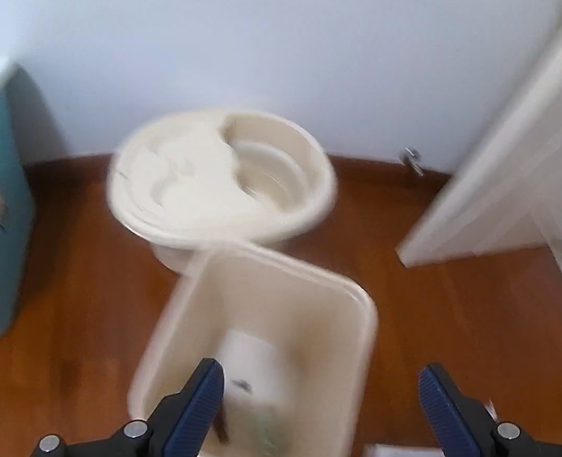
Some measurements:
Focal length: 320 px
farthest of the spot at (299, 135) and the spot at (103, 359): spot at (299, 135)
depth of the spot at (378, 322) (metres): 0.609
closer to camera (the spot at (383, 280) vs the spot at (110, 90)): spot at (110, 90)
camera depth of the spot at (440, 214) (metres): 0.579
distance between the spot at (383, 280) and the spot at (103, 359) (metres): 0.586
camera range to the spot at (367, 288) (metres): 0.654
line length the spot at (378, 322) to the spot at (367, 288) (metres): 0.079
